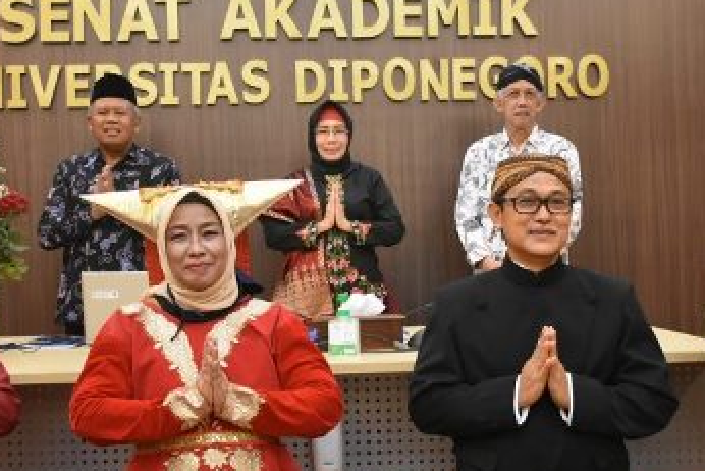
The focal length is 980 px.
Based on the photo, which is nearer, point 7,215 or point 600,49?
point 7,215

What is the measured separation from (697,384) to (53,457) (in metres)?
1.88

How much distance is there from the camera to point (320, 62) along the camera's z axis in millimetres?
4927

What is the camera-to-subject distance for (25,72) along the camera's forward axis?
481 cm

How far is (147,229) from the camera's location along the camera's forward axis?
2.28 metres

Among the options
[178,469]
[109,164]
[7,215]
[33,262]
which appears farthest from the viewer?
[33,262]

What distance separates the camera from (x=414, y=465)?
286 centimetres

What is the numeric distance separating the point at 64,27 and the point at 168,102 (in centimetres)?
62

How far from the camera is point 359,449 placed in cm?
286

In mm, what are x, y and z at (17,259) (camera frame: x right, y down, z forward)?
(-1062, 78, 3099)

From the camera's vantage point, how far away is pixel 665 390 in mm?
2016

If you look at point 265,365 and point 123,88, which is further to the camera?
point 123,88

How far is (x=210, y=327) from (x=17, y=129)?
326 cm

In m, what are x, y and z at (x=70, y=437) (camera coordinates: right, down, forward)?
(-0.82, 0.58, 2.83)

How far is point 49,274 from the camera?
483 cm

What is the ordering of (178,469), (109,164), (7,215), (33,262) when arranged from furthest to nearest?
(33,262)
(109,164)
(7,215)
(178,469)

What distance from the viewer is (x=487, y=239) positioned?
4328mm

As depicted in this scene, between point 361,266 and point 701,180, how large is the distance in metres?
1.99

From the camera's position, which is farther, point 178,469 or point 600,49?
point 600,49

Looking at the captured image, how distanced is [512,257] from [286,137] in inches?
118

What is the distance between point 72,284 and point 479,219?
70.6 inches

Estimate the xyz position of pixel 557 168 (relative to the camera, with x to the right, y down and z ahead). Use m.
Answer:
(0.42, -0.14, 2.03)

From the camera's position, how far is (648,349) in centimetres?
206
